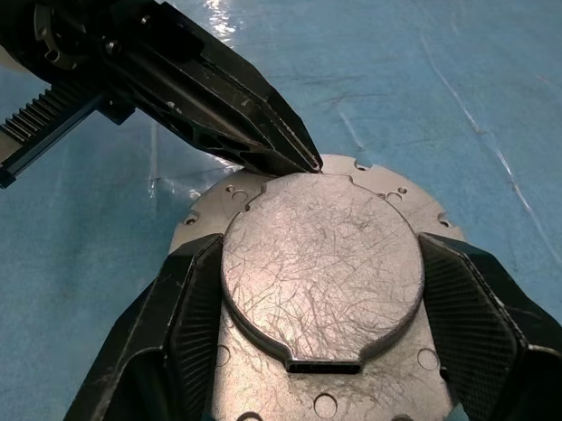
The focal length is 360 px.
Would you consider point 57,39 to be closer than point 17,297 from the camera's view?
Yes

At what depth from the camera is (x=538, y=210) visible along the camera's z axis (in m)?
0.165

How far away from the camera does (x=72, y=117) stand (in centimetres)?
10.9

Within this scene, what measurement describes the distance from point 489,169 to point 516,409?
146mm

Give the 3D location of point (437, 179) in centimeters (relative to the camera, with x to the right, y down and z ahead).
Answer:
(7.7, -1.5, 17.5)

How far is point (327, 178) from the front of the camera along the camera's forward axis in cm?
11.1

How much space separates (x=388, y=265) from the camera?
0.092 metres

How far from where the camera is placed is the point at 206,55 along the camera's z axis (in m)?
0.108

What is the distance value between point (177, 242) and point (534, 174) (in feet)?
0.582

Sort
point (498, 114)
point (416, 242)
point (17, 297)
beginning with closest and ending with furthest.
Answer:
point (416, 242), point (17, 297), point (498, 114)

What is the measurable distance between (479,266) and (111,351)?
73 mm

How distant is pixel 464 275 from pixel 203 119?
0.260 ft

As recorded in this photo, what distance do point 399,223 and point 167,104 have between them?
75 mm

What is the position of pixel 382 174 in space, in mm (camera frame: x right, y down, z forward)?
(34, -12, 121)

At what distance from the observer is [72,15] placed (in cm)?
9.7

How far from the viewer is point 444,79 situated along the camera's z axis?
22.9 centimetres

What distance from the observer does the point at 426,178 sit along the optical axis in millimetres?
175

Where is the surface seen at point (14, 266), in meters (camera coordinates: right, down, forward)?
(-0.111, 0.024, 0.147)

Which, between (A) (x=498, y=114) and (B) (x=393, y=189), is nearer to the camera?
(B) (x=393, y=189)

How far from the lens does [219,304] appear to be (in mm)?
90

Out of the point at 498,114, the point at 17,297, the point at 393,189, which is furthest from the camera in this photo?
the point at 498,114

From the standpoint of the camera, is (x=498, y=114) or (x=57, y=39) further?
(x=498, y=114)

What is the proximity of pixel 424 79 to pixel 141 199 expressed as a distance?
18.6cm
